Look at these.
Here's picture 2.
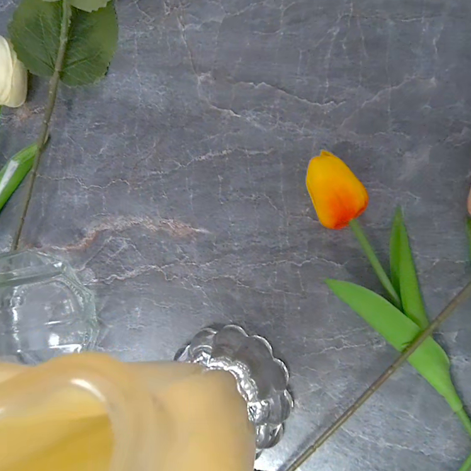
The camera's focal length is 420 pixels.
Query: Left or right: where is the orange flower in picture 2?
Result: right
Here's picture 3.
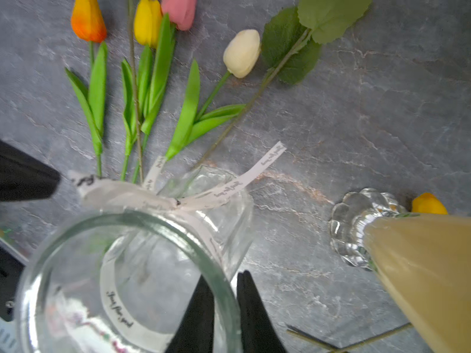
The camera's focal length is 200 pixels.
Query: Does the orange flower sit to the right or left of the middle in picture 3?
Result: left
